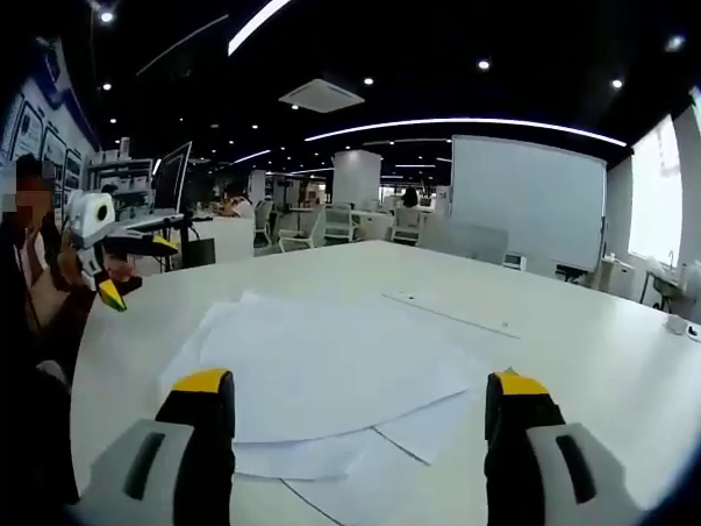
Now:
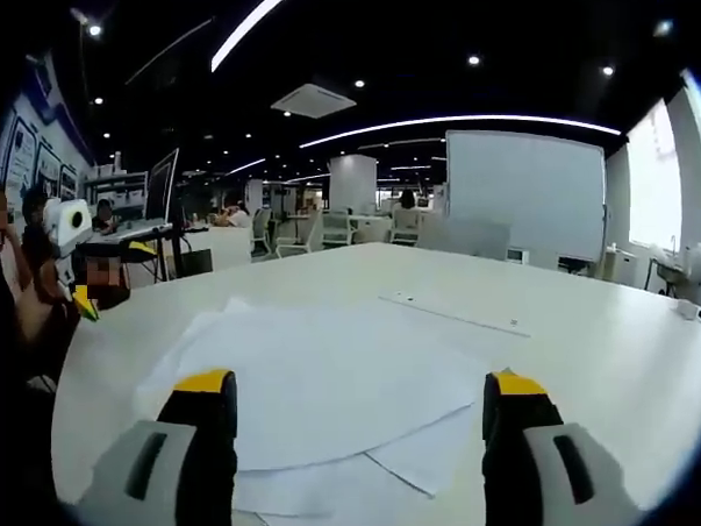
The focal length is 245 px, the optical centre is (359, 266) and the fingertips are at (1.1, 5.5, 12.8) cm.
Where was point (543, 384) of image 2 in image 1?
[544, 384]
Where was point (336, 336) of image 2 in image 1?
[344, 329]
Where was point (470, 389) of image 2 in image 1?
[464, 379]
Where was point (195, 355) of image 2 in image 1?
[213, 344]
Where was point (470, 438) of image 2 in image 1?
[463, 418]
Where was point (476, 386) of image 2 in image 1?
[469, 377]
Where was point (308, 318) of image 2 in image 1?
[317, 311]
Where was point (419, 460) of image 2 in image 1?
[419, 434]
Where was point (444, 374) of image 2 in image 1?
[442, 365]
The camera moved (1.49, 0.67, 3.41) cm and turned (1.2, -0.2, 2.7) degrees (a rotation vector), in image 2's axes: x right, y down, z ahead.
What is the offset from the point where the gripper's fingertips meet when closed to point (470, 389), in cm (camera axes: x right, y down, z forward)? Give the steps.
Same point in image 1: (464, 379)
Lens distortion: too large to triangulate
Estimated depth ≈ 20.8 cm
Right of the camera ≈ 11.2 cm
Down from the camera ≈ 12.5 cm
Offset = (right, down, depth) - fingertips = (11.2, 12.5, 20.8) - (1.1, 5.5, 12.8) = (10.1, 7.0, 8.0) cm
Would the fingertips close on that exact spot? no
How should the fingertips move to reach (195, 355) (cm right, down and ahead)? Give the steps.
Same point in image 1: (213, 344)
Lens distortion: too large to triangulate
Estimated depth ≈ 23.6 cm
Right of the camera ≈ -20.0 cm
Down from the camera ≈ 10.9 cm
Offset = (right, down, depth) - fingertips = (-20.0, 10.9, 23.6) - (1.1, 5.5, 12.8) = (-21.1, 5.4, 10.8) cm
Would the fingertips close on that exact spot? no
